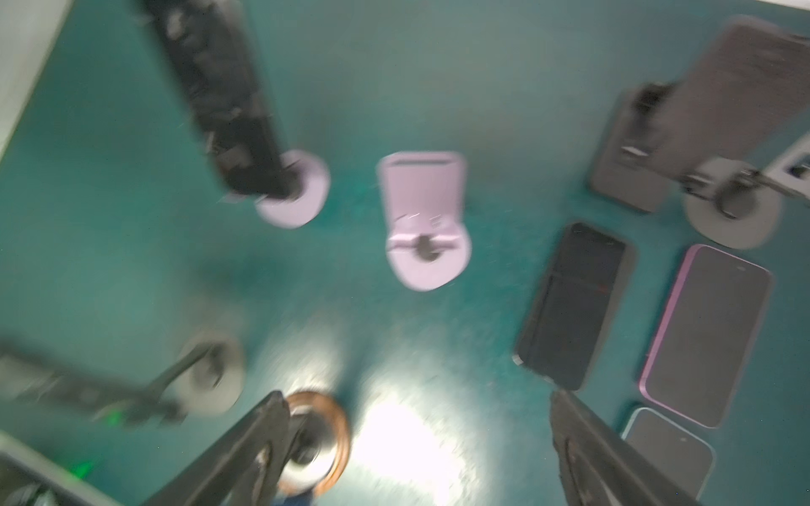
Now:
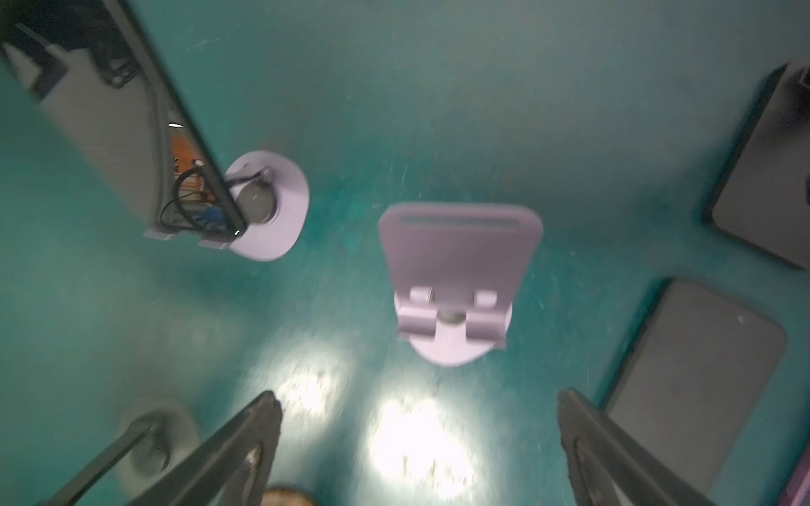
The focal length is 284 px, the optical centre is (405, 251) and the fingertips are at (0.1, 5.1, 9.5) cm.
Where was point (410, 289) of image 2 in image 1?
[398, 220]
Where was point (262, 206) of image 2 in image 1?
[295, 186]
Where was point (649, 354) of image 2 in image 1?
[558, 271]
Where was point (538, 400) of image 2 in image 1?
[488, 308]
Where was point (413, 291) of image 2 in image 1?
[400, 221]
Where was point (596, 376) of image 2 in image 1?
[526, 290]
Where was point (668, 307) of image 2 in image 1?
[569, 241]
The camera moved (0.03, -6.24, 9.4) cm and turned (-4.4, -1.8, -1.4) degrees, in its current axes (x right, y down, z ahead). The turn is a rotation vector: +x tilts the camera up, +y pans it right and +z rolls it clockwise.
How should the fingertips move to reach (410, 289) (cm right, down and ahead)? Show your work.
In image 1: (398, 220)
Lens distortion: small
Corrected for the turn = (398, 220) rotated by (4.4, 1.8, 1.4) degrees = (408, 198)
Disparity in y = 198 - 289 = -91 px
Pixels from centre = 198 - 251 = -53 px
Depth = (focal length * move down - pixels from centre * move ahead) / disparity = (284 * (-6.24) - (-53) * 9.4) / (-91) = (-1772.16 - (-498.2)) / (-91) = -1273.96 / (-91) = 14.0 cm
Right of the camera = (x - centre x) * depth / focal length = (410 - 405) * 14.0 / 284 = 0.2 cm
Down from the camera = (y - centre y) * depth / focal length = (289 - 251) * 14.0 / 284 = 1.9 cm
From the fingertips = (right, down, depth) - fingertips = (0.2, 1.9, 14.0) - (0.1, 5.1, 9.5) = (0.1, -3.2, 4.5) cm
Between the fingers? no
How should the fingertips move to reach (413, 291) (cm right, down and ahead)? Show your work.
In image 1: (400, 221)
Lens distortion: small, but non-square pixels can throw off triangulation
Depth by eye: about 13.5 cm
Right of the camera = (x - centre x) * depth / focal length = (413 - 405) * 13.5 / 284 = 0.4 cm
Down from the camera = (y - centre y) * depth / focal length = (291 - 251) * 13.5 / 284 = 1.9 cm
From the fingertips = (right, down, depth) - fingertips = (0.4, 1.9, 13.5) - (0.1, 5.1, 9.5) = (0.3, -3.2, 4.0) cm
Between the fingers? no
